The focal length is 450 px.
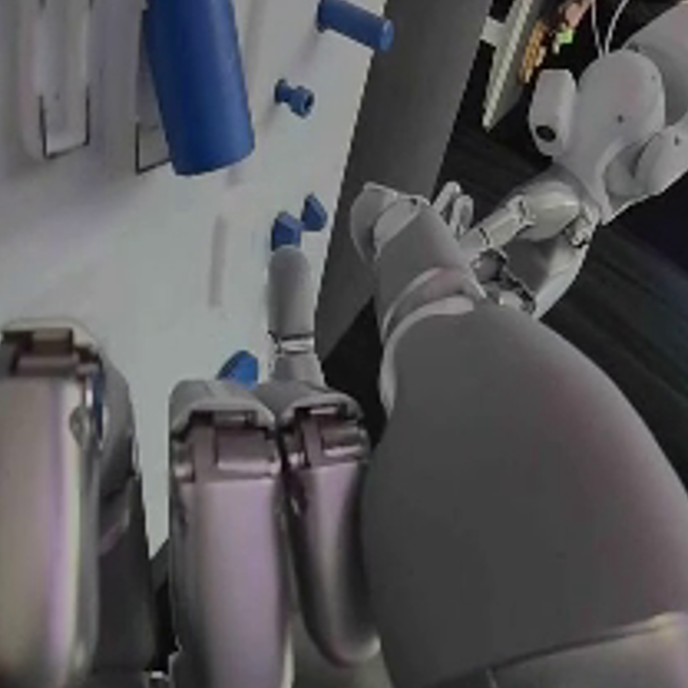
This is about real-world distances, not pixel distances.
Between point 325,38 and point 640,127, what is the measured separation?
0.262m

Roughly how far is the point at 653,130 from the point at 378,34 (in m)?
0.257

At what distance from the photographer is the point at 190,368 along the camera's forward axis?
0.900 ft

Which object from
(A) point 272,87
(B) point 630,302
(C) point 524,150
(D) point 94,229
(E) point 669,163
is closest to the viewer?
(D) point 94,229

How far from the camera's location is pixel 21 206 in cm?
12.8

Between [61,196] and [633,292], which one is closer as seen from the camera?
[61,196]

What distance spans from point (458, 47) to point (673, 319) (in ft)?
5.281

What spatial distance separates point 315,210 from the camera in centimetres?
31.3

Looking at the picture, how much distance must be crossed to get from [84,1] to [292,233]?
7.28 inches

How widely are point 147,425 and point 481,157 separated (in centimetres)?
212.1

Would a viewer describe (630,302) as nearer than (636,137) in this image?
No

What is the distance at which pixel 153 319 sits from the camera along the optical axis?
22.3 centimetres

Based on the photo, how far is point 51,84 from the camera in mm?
110

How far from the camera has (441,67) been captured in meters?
0.513

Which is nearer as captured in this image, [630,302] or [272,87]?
[272,87]

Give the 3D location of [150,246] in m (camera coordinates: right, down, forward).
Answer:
(-0.092, -0.036, 0.198)

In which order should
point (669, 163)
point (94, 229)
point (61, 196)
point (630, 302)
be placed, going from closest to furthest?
point (61, 196) < point (94, 229) < point (669, 163) < point (630, 302)

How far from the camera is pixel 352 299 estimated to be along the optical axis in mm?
591

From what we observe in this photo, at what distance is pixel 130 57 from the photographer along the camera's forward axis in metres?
0.127

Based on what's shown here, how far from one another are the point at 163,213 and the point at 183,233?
0.79 inches

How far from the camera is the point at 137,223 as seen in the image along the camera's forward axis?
18.4 centimetres

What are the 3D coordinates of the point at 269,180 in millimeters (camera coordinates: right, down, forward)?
(-47, -81, 267)

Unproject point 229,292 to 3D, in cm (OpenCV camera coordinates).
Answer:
(-7.4, -2.6, 28.2)
